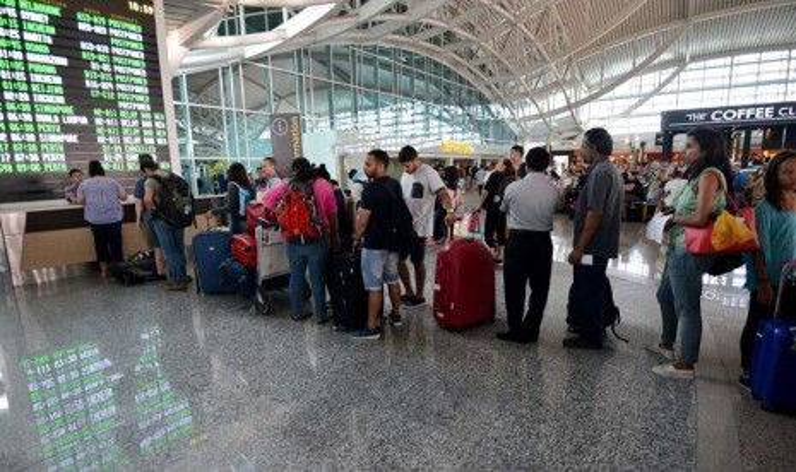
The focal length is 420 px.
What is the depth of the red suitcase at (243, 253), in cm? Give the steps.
Edge pixels: (244, 233), (244, 266)
Physical span ~ 34.3 cm
Span in the image = 266 - 233 = 33 px
Distance from the camera = focal length * physical span / span in the image = 420 * 34.3 / 33 = 436.5 cm
